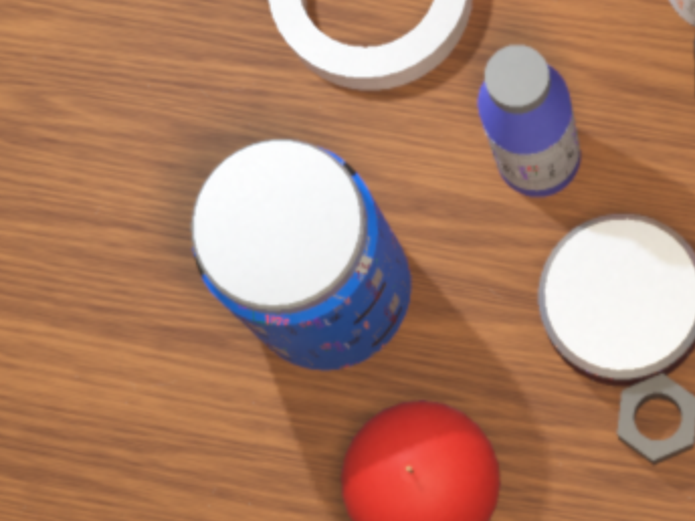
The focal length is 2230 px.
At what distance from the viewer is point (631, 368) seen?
3.631 feet

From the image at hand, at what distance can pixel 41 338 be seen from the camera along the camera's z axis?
1.19 meters

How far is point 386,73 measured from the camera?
1.17m

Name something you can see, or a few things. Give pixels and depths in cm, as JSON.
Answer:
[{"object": "bottle", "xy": [530, 122], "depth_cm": 105.5}]

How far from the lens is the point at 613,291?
111.6 cm

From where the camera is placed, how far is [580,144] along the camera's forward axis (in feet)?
3.84
